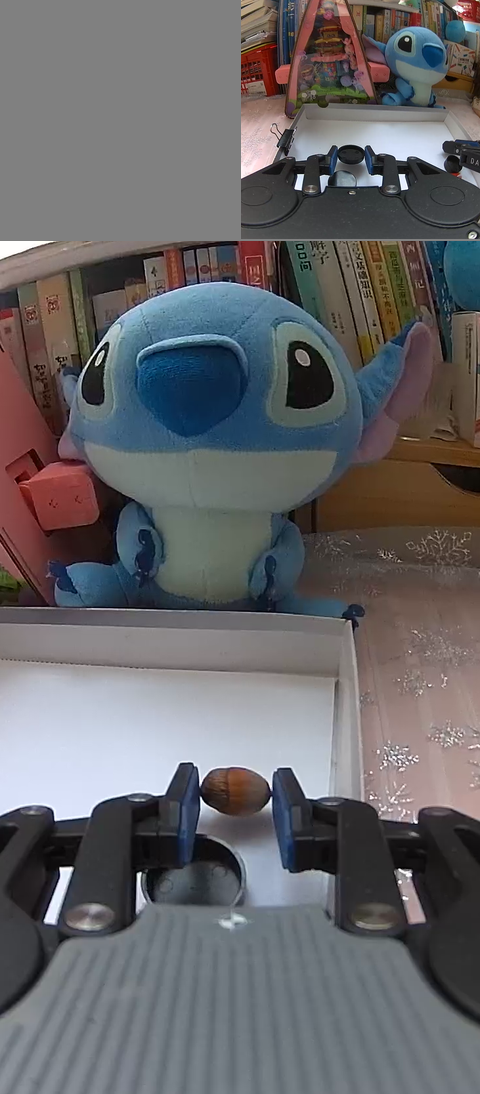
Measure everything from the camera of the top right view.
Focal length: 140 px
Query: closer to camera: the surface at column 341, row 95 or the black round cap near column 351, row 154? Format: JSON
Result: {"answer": "black round cap near column 351, row 154"}
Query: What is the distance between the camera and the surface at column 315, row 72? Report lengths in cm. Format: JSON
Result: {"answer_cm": 22.3}
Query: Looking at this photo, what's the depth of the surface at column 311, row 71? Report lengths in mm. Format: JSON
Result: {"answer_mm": 220}
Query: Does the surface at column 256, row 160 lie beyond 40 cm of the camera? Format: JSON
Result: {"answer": false}
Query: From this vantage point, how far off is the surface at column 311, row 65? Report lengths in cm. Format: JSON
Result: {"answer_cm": 21.4}
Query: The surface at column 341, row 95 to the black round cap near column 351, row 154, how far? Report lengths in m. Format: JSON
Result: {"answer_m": 0.123}
